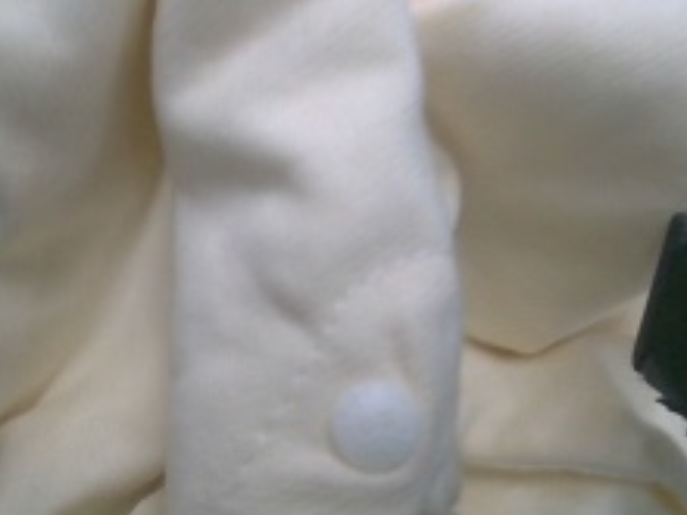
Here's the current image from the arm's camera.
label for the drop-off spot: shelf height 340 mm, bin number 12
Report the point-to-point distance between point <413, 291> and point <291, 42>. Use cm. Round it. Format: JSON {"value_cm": 3}
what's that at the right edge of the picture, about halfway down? a dark, blocky thing, maybe a gripper finger
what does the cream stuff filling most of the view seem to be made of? soft woven fabric
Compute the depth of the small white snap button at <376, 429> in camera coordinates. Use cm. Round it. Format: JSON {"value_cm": 7}
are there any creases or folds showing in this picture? yes, there are
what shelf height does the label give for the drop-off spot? the label gives a shelf height of 340 mm.
